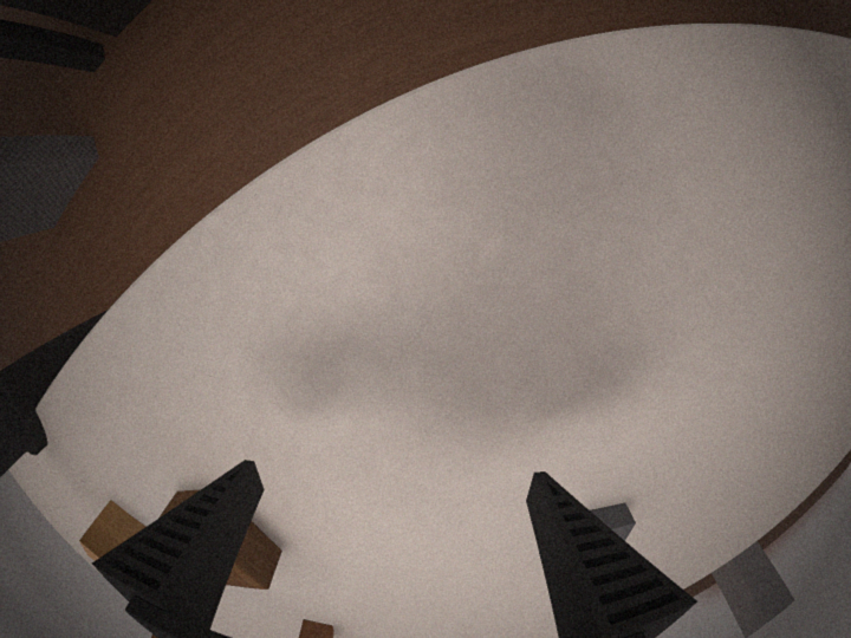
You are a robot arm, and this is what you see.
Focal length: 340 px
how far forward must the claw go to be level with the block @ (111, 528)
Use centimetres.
1.8 centimetres.

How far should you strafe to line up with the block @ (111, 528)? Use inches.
10.0 inches left.

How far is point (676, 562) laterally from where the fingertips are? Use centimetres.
24.3 centimetres right.

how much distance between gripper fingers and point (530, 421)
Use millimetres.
64 millimetres.

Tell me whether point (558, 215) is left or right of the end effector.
Right.

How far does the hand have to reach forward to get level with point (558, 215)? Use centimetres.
3.0 centimetres.

